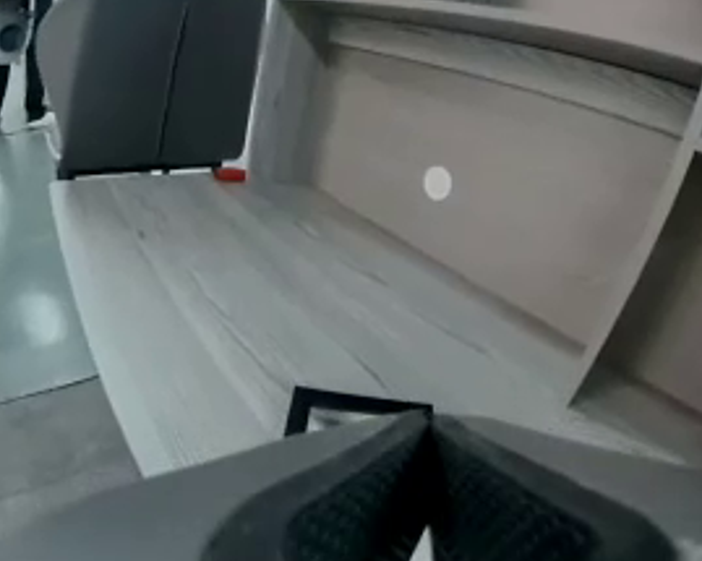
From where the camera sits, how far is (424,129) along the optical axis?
21.60 inches

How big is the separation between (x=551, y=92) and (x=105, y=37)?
67.3 cm

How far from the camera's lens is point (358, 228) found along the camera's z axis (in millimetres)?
639

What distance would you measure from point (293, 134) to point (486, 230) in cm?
40.9

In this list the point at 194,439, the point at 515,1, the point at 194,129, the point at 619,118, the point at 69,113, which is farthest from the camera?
the point at 194,129

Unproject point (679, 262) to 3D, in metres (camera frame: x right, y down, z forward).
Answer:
(0.353, -0.009, 0.339)

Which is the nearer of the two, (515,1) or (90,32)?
(515,1)

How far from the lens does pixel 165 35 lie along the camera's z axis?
1.907ft

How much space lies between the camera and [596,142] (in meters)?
0.37

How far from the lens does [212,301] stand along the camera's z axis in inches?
16.05

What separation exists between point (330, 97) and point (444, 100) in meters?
0.26

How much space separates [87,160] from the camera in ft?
2.13

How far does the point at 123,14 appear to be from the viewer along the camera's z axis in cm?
51.5

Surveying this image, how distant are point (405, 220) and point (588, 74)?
13.69 inches

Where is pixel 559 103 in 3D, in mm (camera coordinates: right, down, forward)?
(244, -207, 391)

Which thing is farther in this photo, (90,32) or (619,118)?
(90,32)

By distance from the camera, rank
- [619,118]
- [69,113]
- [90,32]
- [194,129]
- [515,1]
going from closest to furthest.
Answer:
[619,118] < [515,1] < [90,32] < [69,113] < [194,129]

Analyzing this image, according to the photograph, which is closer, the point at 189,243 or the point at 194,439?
the point at 194,439

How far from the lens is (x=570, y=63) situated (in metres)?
0.36

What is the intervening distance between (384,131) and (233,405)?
47.5 cm

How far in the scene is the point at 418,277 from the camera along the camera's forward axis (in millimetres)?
532

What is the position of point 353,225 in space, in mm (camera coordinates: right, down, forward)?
(3, -90, 647)

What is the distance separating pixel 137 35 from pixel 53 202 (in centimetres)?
30.0
